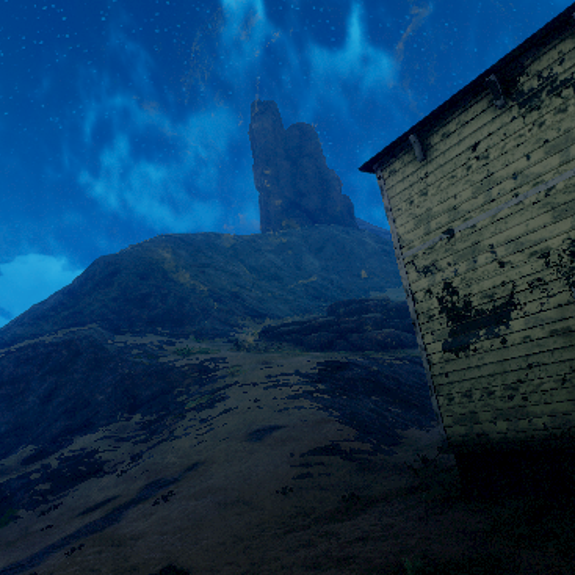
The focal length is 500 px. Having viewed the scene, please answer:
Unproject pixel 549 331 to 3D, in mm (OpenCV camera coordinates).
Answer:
(4278, 738, 7817)

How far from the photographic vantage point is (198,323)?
41233 millimetres

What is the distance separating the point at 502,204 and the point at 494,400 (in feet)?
11.3

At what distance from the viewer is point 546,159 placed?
7890 millimetres

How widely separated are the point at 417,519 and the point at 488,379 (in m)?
2.88

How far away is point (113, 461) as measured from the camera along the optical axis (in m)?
20.8

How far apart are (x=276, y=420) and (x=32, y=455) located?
14.0 metres

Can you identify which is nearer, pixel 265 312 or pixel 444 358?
pixel 444 358

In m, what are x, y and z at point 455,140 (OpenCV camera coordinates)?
(3.08, -2.60, 9.30)

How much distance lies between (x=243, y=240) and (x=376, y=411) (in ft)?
169

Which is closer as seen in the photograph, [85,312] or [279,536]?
[279,536]

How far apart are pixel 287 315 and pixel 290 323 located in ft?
36.0

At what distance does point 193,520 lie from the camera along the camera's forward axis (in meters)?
11.5

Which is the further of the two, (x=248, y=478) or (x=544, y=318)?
(x=248, y=478)

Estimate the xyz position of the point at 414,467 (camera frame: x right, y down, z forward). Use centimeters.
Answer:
(360, 511, 1334)

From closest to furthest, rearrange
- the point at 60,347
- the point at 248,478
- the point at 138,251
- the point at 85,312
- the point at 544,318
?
the point at 544,318 < the point at 248,478 < the point at 60,347 < the point at 85,312 < the point at 138,251

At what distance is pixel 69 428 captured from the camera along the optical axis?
2644 cm

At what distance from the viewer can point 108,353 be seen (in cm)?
3287

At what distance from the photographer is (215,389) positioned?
24325mm

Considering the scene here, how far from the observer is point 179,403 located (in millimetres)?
24565

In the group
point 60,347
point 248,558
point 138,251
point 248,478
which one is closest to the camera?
point 248,558

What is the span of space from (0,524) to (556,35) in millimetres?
22198

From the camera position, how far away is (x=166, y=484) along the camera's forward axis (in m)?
15.1
